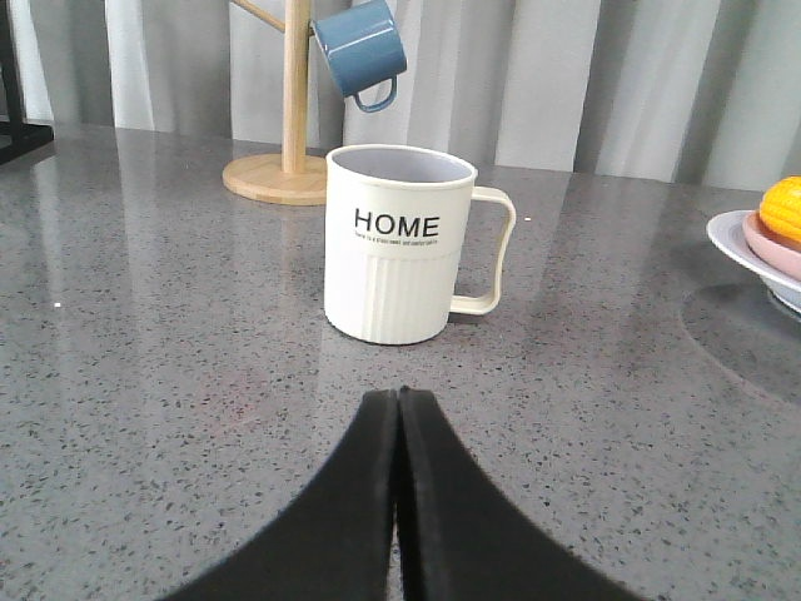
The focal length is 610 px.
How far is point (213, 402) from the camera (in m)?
0.292
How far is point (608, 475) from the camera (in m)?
0.273
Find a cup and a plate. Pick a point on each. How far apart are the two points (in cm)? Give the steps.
Cup: pixel (398, 244), depth ≈ 32.0 cm
Plate: pixel (754, 257), depth ≈ 44.3 cm
Difference across the image ≈ 25.4 cm
Depth difference = 44.3 - 32.0 = 12.3 cm
Total distance = sqrt(difference across the image^2 + depth difference^2) = sqrt(25.4^2 + 12.3^2) = 28.2 cm
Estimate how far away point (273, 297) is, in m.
0.391
